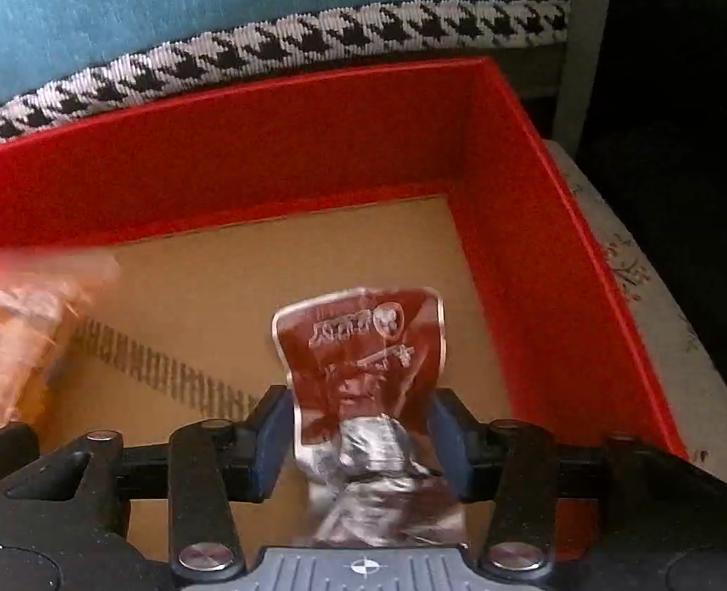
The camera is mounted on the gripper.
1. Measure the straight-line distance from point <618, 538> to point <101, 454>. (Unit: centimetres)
8.1 centimetres
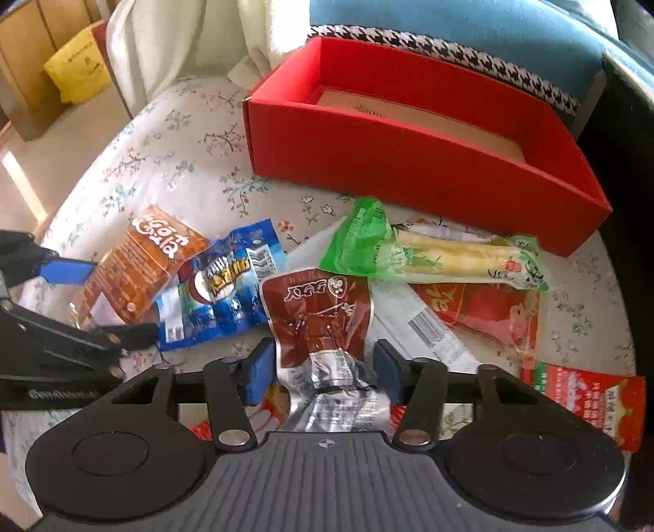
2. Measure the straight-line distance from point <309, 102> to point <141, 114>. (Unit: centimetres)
21.7 centimetres
